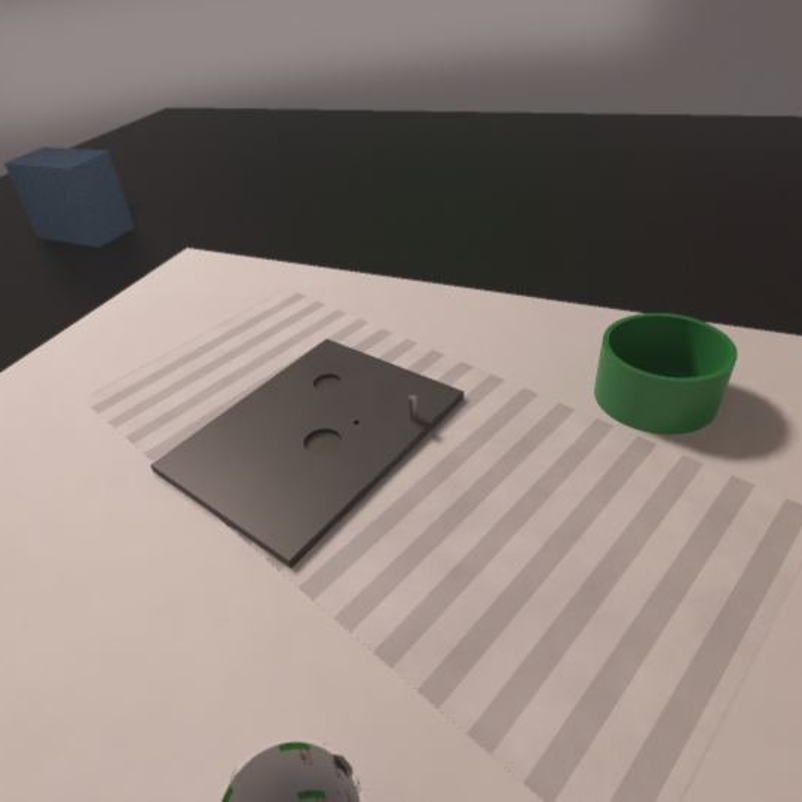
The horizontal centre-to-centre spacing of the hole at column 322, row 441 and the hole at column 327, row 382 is 8.0 cm.
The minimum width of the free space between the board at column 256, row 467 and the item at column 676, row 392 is 10.8 cm.
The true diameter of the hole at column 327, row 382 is 2.6 cm.
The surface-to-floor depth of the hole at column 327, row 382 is 0.4 cm.
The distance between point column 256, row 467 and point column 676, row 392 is 32.0 cm.
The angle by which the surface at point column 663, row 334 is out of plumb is 0 degrees.
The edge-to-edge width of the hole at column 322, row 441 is 3.1 cm.
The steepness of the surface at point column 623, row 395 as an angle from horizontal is 89 degrees.
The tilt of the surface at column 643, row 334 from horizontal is 90 degrees.
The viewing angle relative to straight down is 51 degrees.
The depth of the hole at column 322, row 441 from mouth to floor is 0.5 cm.
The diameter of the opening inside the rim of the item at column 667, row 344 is 8.6 cm.
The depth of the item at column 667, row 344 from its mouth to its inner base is 4.9 cm.
